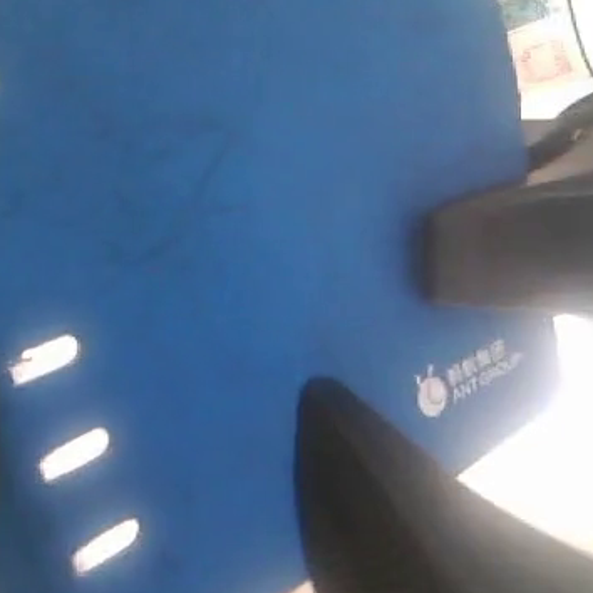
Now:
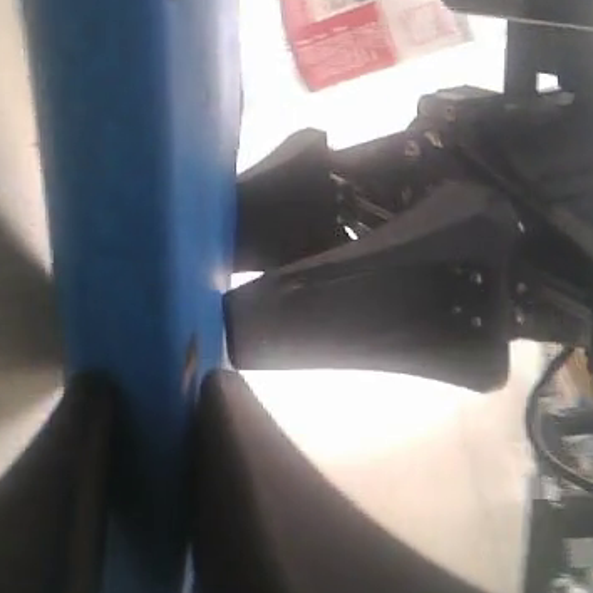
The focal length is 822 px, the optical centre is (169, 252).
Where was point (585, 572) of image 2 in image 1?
out of view
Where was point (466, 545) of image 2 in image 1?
out of view
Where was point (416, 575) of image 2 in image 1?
on the gripper
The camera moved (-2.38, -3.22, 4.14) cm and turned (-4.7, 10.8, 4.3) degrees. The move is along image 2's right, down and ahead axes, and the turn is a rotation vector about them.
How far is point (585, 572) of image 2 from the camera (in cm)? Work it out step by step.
Same point in image 1: out of view, so can't triangulate
Depth by eye ~ 108.7 cm
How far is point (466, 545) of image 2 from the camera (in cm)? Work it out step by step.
Same point in image 1: out of view, so can't triangulate
Depth by eye ~ 68.8 cm
